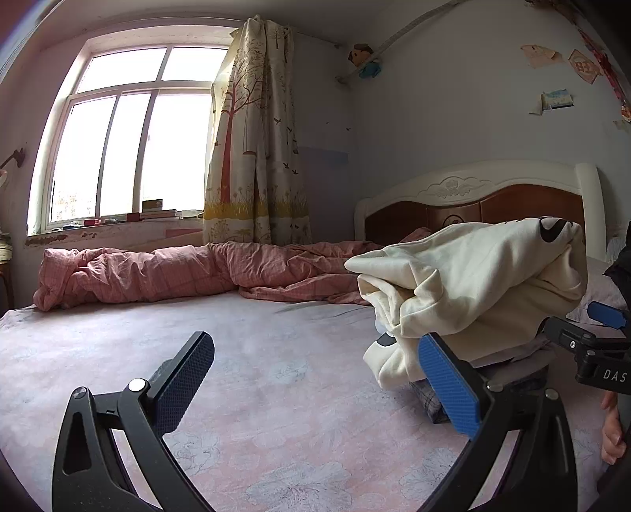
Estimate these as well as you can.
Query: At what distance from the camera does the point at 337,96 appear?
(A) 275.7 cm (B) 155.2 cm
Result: (B) 155.2 cm
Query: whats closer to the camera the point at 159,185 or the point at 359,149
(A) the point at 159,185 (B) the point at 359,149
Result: (A) the point at 159,185
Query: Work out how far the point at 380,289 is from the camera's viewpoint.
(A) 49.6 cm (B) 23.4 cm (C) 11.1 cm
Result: (B) 23.4 cm
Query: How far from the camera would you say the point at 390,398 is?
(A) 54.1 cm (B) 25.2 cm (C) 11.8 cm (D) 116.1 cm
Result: (B) 25.2 cm
